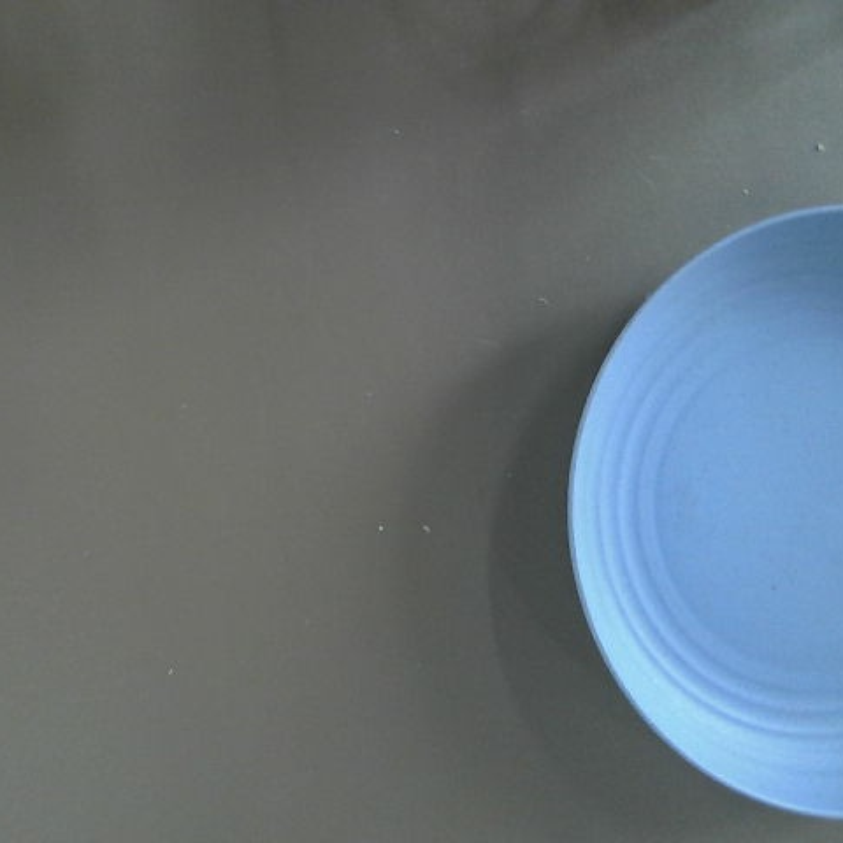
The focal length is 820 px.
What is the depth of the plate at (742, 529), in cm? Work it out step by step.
Actual size ≈ 20.0 cm
Edges: (724, 239), (724, 784)
Size in the image = 784 - 239 = 545 px
Distance = focal length · actual size / size in the image = 820 · 20.0 / 545 = 30.1 cm
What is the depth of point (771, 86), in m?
0.333
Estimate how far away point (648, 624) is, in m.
0.313
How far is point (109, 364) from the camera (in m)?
0.312
